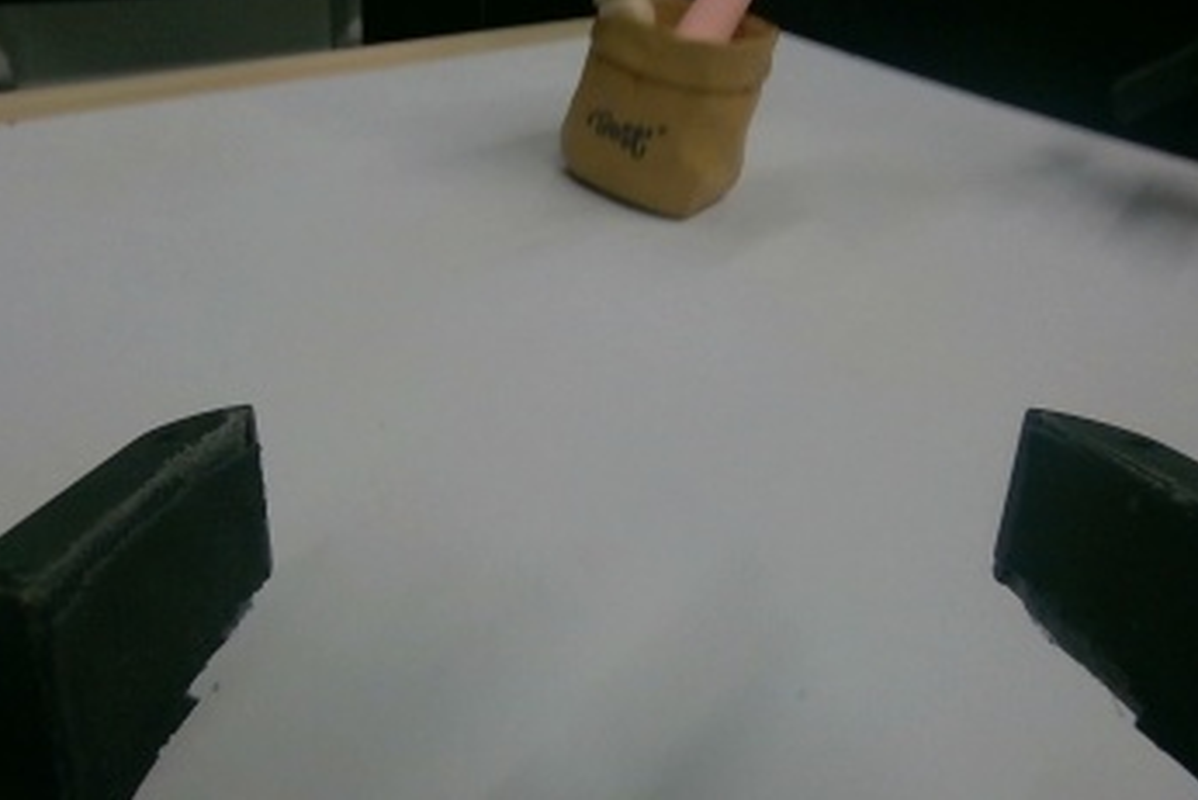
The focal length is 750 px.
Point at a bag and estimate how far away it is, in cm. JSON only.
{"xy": [652, 136], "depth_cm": 31.6}
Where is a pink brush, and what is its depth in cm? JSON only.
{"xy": [718, 8], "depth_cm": 32.4}
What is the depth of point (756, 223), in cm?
35.4
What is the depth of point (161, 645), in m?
0.067
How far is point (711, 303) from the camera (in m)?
0.288
